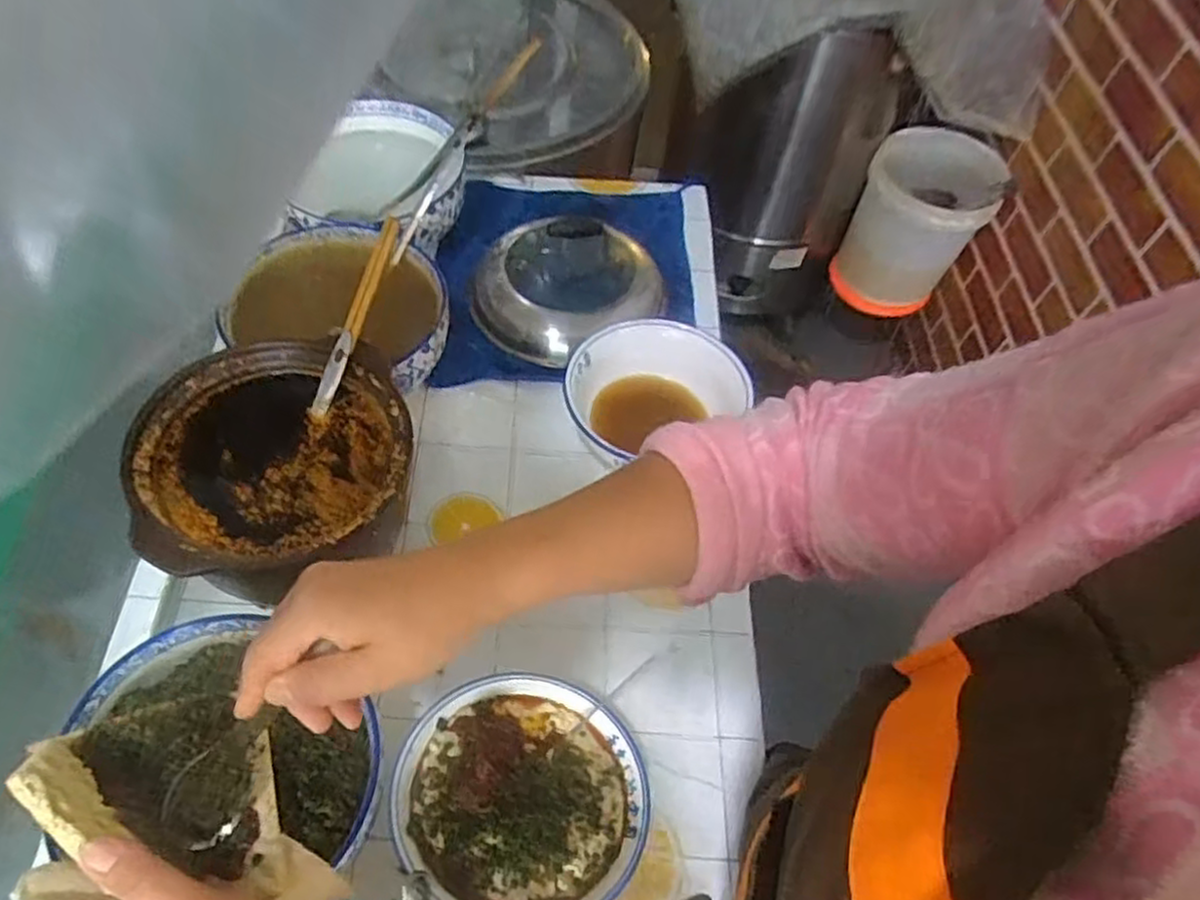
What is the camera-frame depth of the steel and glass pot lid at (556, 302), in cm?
87.3
